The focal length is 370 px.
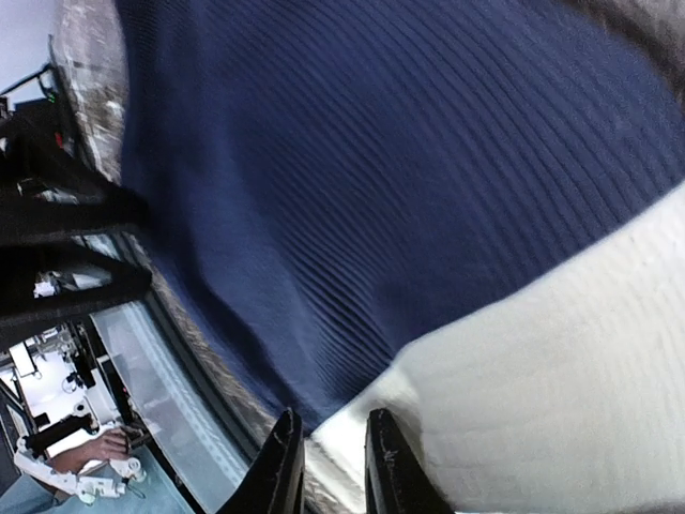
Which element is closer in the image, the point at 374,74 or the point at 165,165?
the point at 374,74

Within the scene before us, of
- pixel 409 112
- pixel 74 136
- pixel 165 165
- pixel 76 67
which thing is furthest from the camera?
pixel 74 136

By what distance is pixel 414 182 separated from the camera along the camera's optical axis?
0.067 metres

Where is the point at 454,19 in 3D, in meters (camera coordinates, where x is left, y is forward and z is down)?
(-0.020, 0.050, -0.040)

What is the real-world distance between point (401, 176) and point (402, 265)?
1.8 centimetres

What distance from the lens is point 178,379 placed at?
257 millimetres

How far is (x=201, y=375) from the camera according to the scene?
221mm

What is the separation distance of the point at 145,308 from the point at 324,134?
25.3 centimetres

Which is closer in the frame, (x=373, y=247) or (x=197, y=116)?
(x=373, y=247)

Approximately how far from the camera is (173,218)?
0.131m

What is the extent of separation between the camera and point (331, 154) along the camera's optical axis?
0.077 metres

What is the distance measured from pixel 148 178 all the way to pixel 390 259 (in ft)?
0.371

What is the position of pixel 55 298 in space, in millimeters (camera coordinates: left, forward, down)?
(104, 110, 15)

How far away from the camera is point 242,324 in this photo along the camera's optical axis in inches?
4.86

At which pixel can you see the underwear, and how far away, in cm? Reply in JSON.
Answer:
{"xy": [353, 182], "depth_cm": 7.5}

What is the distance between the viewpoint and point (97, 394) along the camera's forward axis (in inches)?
30.99

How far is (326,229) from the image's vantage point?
83 mm

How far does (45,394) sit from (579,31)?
358.0cm
